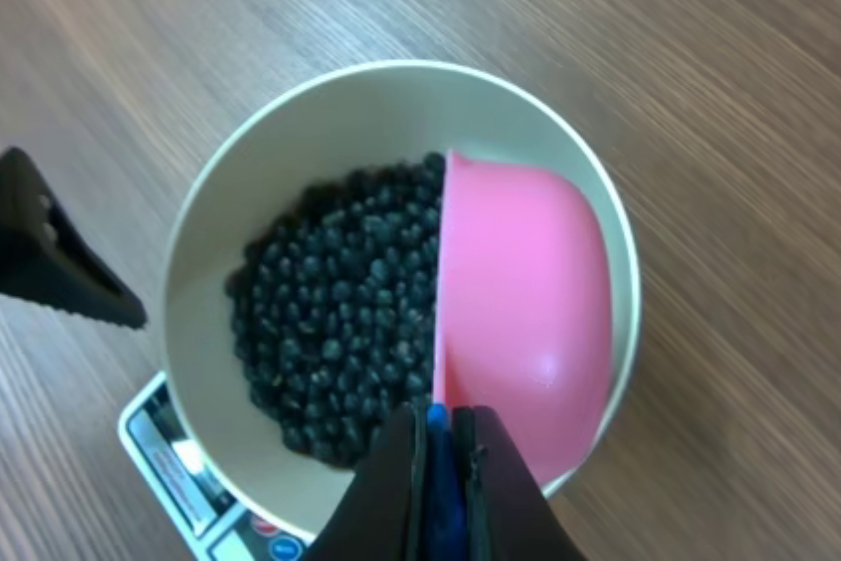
Reaching the pink scoop means the fingers travel 14 millimetres to the right, 5 millimetres up and 32 millimetres forward.
To line up with the scale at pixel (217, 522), the gripper must shift left.
The camera is separated from the scale by 291 millimetres.
The gripper's vertical error to the scale, expressed in its own frame, is 182 millimetres down.
